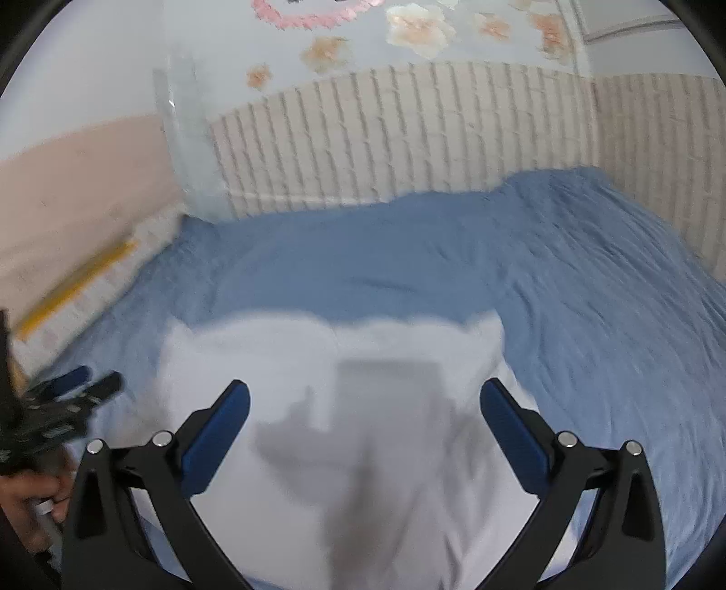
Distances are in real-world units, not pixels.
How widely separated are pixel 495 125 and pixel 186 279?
1.363 m

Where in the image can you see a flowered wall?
(408, 27)

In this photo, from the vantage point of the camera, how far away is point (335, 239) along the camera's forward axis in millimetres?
864

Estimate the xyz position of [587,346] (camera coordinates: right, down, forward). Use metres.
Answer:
(0.359, 0.079, 0.337)

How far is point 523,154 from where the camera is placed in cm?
97.3

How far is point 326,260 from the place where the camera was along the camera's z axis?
2.483ft

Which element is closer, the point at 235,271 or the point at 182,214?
the point at 235,271

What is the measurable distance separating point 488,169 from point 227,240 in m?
1.171

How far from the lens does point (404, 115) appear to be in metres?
0.973

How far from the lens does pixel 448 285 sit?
559 millimetres

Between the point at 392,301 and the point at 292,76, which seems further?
the point at 292,76

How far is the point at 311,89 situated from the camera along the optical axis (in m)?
0.946

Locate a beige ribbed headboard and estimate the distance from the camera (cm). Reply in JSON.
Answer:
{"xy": [408, 135], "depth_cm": 102.1}

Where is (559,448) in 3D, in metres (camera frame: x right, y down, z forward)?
(0.058, 0.044, 0.058)

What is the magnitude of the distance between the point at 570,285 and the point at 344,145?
1.014 m

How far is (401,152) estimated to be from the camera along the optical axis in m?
1.065

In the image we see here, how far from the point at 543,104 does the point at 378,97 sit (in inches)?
29.33

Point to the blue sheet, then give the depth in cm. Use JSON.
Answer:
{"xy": [590, 295], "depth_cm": 43.3}

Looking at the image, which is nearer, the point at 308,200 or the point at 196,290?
the point at 196,290

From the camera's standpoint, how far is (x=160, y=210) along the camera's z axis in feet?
3.433
